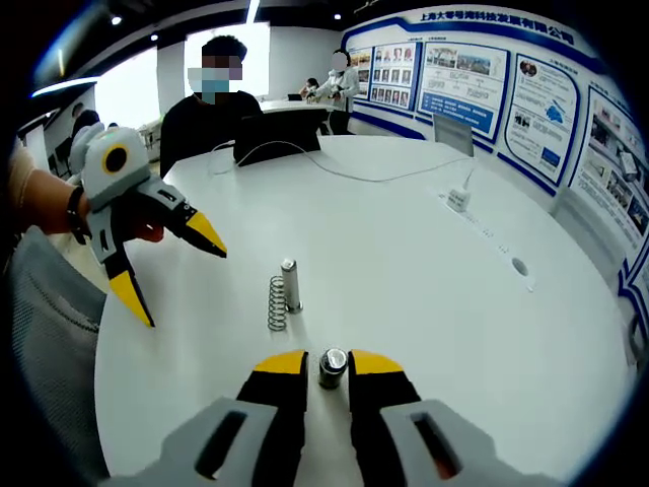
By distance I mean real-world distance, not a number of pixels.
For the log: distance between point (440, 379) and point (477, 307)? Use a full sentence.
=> The Euclidean distance from point (440, 379) to point (477, 307) measures 101mm.
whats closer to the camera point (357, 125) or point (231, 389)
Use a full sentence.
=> When point (357, 125) and point (231, 389) are compared by distance to the camera, the closer is point (231, 389).
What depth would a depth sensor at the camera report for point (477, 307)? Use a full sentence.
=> The range from the camera to point (477, 307) is 193mm.
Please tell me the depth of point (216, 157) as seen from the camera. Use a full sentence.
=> The depth of point (216, 157) is 516mm.
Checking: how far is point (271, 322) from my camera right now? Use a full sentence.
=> In this image, the depth of point (271, 322) is roughly 176mm.
